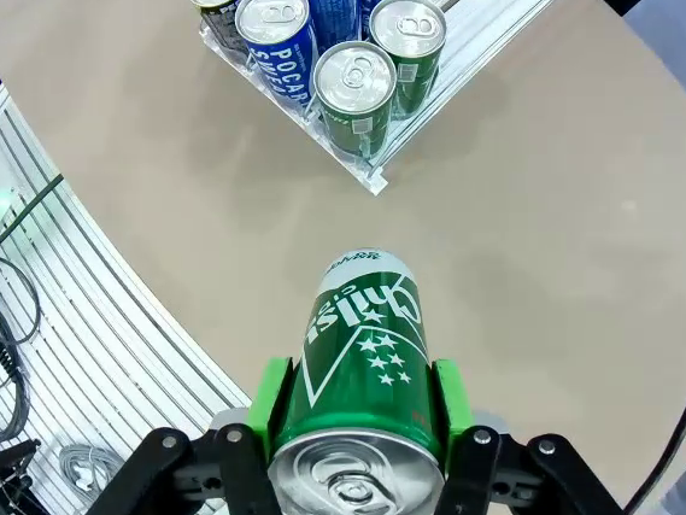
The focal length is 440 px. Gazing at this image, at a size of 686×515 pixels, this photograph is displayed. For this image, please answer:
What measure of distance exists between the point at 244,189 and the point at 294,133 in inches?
2.86

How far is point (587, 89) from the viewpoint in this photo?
0.384 meters

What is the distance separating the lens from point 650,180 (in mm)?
379

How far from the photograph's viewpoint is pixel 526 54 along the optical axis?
0.388m

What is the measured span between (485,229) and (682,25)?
5.970 feet

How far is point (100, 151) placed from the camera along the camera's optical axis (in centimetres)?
41.7

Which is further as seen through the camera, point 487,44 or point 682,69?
point 682,69

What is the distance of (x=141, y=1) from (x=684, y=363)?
2.494ft

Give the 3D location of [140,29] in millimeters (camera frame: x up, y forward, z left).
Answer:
(263, 417, 235)

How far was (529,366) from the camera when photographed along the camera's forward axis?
1.271 ft

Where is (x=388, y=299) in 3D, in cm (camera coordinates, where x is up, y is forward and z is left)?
(-1.5, 15.5, -1.6)

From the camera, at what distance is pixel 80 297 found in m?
0.555

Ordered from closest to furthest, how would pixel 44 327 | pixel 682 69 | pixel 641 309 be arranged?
pixel 641 309, pixel 44 327, pixel 682 69

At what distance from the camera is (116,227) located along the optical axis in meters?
0.414

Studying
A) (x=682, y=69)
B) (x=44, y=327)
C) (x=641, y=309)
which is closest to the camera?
(x=641, y=309)

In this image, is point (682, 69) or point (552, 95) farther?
point (682, 69)

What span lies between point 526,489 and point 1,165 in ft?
2.647

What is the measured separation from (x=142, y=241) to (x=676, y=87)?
0.627 m

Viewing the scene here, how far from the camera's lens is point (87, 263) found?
1.822ft

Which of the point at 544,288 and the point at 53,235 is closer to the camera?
the point at 544,288

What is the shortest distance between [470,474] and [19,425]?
2.540 ft

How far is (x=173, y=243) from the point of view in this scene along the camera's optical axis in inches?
16.11

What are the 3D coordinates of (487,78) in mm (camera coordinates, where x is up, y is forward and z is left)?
(178, 391, -143)
